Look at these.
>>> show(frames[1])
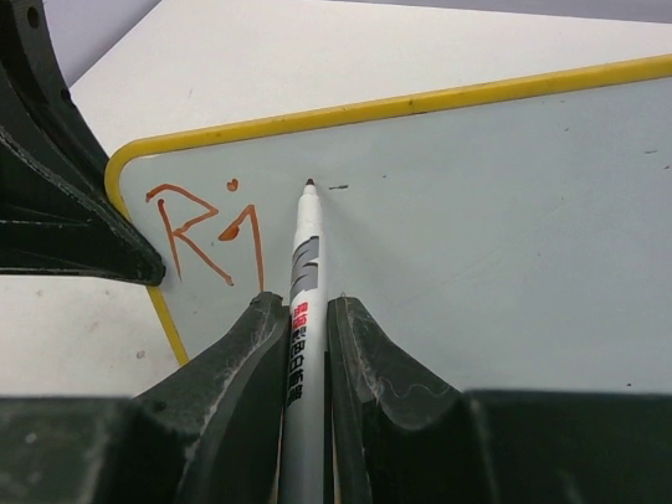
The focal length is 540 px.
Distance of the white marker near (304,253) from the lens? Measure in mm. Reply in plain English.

The white marker near (304,253) sits about 157 mm away.

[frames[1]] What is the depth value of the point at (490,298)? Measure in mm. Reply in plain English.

Looks like 215 mm.

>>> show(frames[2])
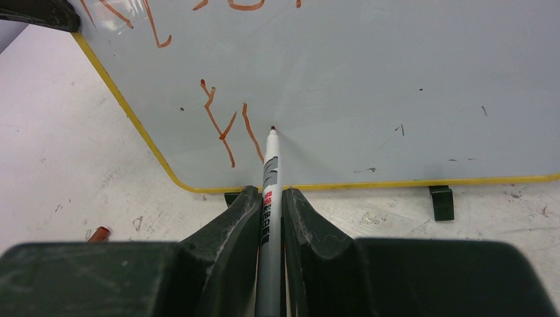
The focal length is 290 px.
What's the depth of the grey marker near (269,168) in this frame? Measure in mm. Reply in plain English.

Roughly 153 mm from the viewpoint.

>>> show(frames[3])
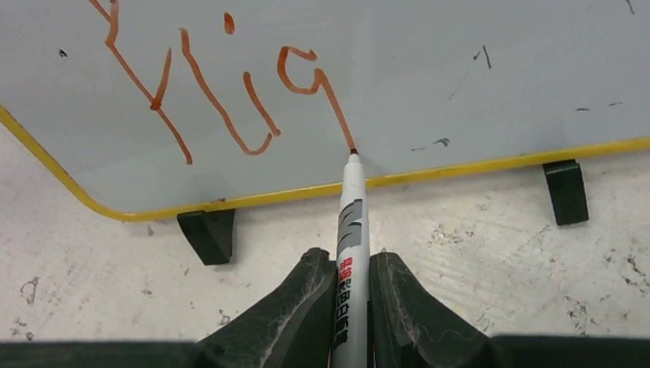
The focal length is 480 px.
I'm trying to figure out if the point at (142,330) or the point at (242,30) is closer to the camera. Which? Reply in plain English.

The point at (242,30) is the nearer one.

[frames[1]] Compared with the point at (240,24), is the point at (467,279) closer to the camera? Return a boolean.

true

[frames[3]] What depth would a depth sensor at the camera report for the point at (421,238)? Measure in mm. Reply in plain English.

I'd estimate 213 mm.

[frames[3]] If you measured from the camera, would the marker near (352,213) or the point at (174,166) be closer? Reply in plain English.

The marker near (352,213) is nearer.

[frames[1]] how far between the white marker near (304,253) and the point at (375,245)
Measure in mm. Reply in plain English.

Approximately 61 mm.

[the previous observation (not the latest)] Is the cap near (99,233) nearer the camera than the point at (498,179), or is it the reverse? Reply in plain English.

That's the point at (498,179).

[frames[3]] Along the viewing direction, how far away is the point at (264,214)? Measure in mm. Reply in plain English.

Roughly 241 mm.

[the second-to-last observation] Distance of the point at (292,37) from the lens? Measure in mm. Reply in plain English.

It's 153 mm away.

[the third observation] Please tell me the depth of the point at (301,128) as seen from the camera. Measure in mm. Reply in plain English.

About 193 mm from the camera.

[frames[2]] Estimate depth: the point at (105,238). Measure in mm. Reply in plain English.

Maybe 289 mm.

